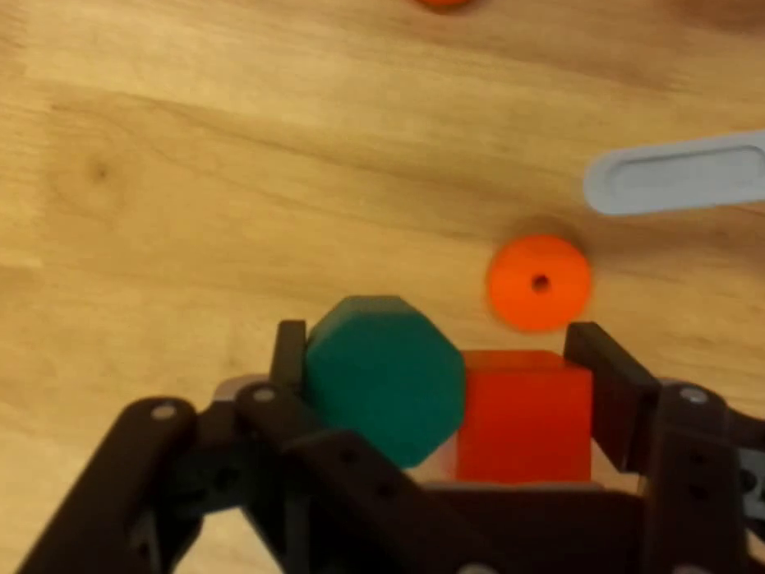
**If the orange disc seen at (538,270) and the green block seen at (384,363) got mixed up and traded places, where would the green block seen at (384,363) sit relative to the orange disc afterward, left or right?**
right

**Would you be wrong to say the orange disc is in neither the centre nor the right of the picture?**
yes

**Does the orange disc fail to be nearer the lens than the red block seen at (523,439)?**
yes

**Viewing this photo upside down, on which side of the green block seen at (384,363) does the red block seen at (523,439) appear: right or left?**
left

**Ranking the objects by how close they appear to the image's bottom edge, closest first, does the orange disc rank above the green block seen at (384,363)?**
no

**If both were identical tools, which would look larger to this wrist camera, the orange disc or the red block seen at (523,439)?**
the red block

